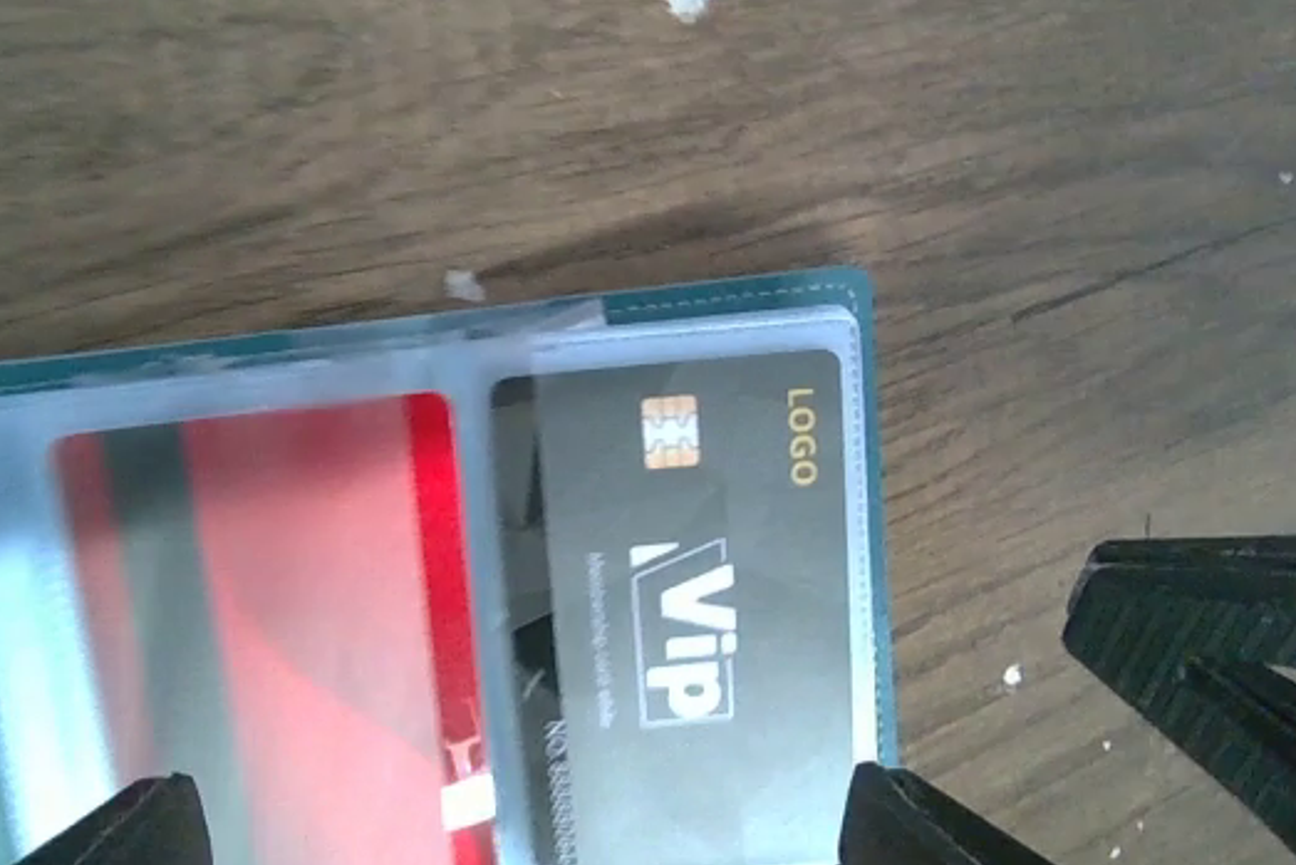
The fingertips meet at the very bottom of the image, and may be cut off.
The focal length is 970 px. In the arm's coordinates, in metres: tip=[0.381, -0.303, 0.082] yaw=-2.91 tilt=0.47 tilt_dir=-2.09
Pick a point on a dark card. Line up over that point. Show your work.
Dark card: pixel (690, 655)
Going straight down, the gripper lands at: (410, 677)
Error right in the image ≈ 0.044 m
Error up in the image ≈ 0.000 m
Image right, in the arm's axes = (cos(yaw), sin(yaw)) = (cos(-2.91), sin(-2.91)) = (-0.973, -0.230)
Image up, in the arm's axes = (-sin(yaw), cos(yaw)) = (0.230, -0.973)
Move = error right × image right + error up × image up = 0.044 × (-0.973, -0.230) + 0.000 × (0.230, -0.973) = (-0.043, -0.010) m
Goal = tip + move = (0.381, -0.303) + (-0.043, -0.010) = (0.338, -0.313) m
Distance to move = √((-0.043)² + (-0.010)²) = 0.044 m
Lined up before moving (within 0.02 m)? 0.044 ≥ 0.02, so no
